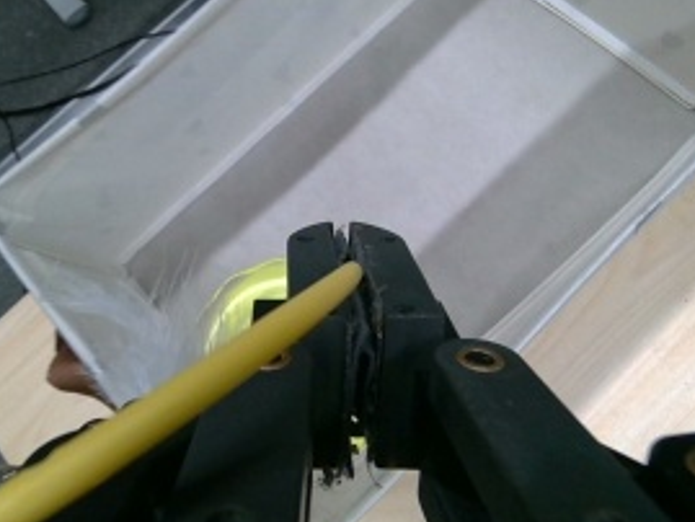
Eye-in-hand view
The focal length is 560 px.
Operator: Compare the surface at (623, 401) with the yellow stick at (171, 399): which one is closer to the camera? Format: JSON
Robot: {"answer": "yellow stick at (171, 399)"}
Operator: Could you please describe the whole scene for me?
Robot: A black gripper reaches over a large, whitish translucent bin, with a long yellow stick-like object extending from the lower left to its jaws. A shiny yellow-green item is partly hidden behind the gripper. Around the bin are a light wood-look surface and a dark grey area with black cables.
Operator: Report the depth value at the surface at (55, 148). Answer in mm. Format: JSON
Robot: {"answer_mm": 335}
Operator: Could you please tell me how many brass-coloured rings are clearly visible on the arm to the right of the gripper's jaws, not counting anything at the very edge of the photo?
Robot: Just one.
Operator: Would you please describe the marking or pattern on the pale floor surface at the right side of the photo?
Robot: A light wood grain.
